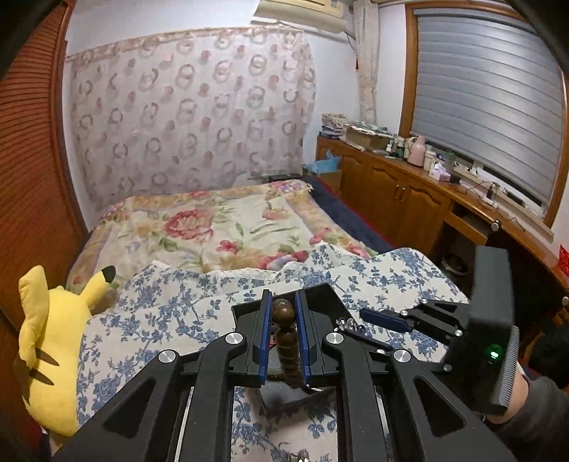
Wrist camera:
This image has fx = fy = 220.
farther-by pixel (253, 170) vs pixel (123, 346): 1.83 m.
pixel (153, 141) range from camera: 1.50 m.
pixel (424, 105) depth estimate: 1.31 m.
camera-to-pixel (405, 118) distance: 1.49 m.
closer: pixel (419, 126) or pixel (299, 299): Pixel (299, 299).
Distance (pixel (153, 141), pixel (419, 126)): 2.31 m.
